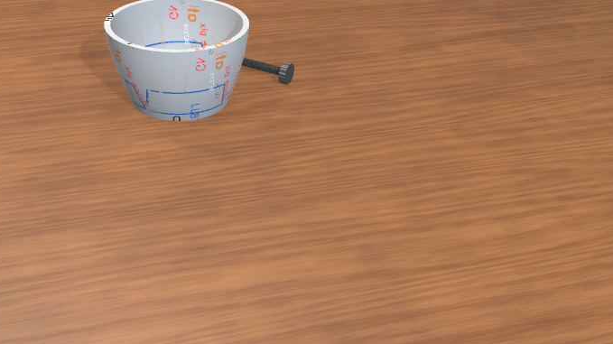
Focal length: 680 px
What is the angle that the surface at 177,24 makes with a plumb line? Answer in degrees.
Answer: Approx. 12 degrees.
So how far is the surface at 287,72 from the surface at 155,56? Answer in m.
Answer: Approx. 0.14m.
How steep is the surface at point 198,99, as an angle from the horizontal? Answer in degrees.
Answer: Approx. 73 degrees.
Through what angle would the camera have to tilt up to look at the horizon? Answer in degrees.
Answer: Approx. 34 degrees.
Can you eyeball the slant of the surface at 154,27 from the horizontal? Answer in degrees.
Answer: Approx. 78 degrees.
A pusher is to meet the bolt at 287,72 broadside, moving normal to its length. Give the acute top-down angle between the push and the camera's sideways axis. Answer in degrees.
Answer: Approx. 67 degrees.
